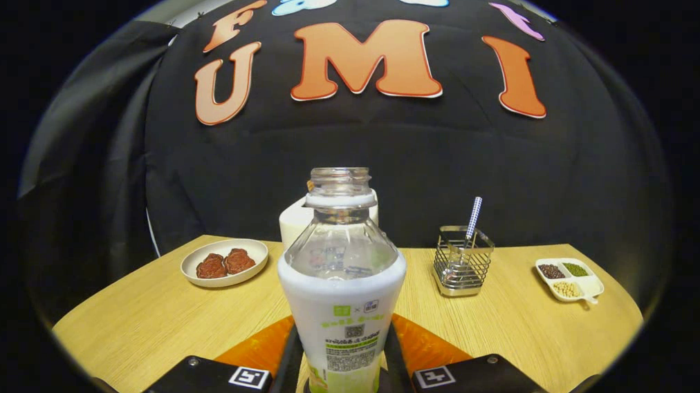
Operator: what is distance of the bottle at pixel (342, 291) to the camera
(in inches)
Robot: about 2.9 inches
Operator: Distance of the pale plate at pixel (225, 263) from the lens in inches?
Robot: about 14.4 inches
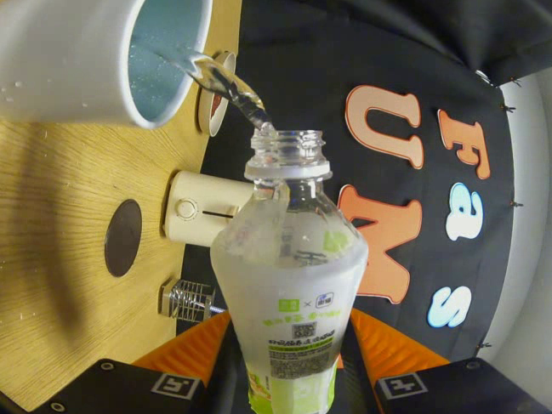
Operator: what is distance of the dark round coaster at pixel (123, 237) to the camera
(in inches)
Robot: about 10.6 inches
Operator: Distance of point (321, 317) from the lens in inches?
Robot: about 3.5 inches
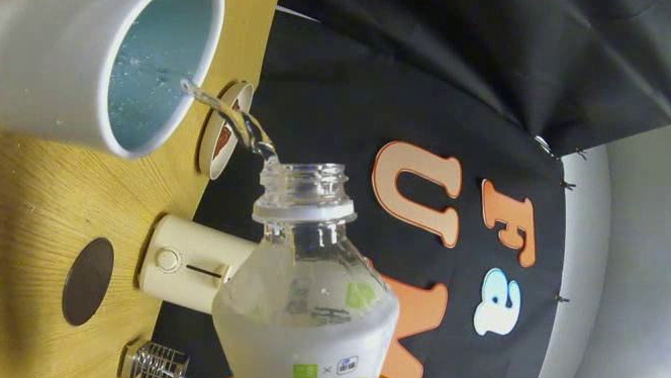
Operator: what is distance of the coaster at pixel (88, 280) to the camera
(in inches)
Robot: about 8.7 inches
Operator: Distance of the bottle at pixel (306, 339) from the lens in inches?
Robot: about 2.9 inches
